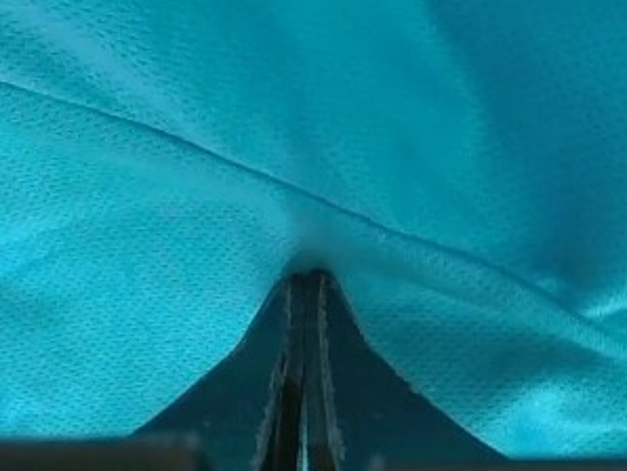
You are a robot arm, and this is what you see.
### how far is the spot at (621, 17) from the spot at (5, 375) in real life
13.7 centimeters

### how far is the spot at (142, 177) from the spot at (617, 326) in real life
8.4 centimeters

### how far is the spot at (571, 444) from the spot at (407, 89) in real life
7.3 centimeters

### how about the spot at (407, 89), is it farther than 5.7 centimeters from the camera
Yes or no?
yes

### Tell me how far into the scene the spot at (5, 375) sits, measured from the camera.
17.3 centimeters

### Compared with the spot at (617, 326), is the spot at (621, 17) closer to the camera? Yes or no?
yes

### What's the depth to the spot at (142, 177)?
14.2 centimeters

